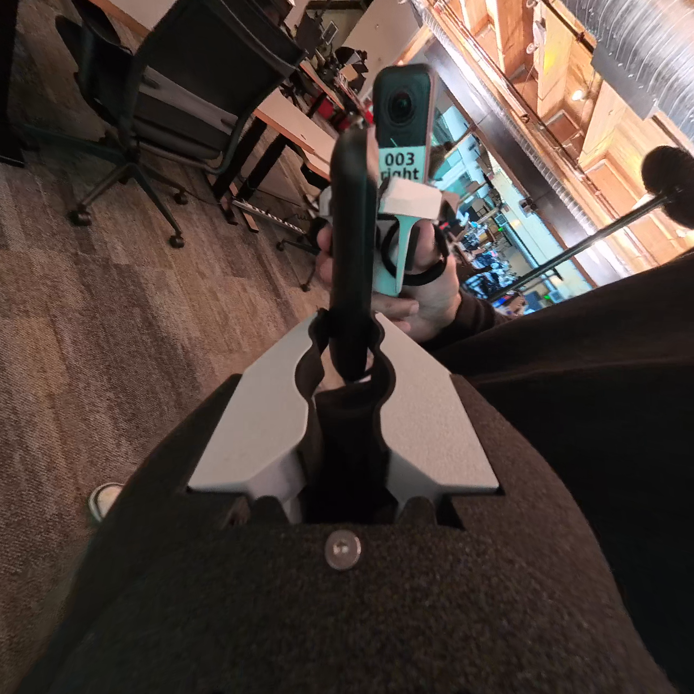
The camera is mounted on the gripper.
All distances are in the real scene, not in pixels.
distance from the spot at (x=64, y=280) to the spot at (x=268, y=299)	992 millimeters
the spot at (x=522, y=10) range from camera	4680 millimeters
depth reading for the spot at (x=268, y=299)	1926 millimeters
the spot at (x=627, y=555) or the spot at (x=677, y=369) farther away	The spot at (x=677, y=369)
